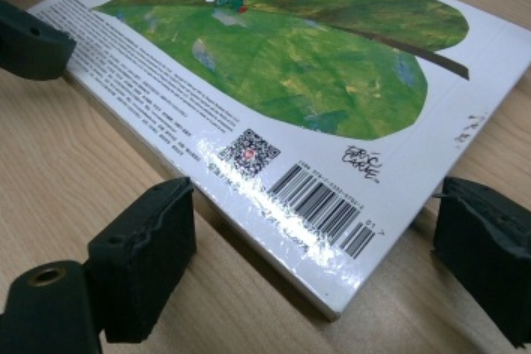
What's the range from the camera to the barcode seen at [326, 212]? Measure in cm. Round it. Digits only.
9

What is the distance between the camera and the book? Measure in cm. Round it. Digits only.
10

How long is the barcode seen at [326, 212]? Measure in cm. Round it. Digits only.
2

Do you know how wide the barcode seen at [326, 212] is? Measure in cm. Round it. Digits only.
1

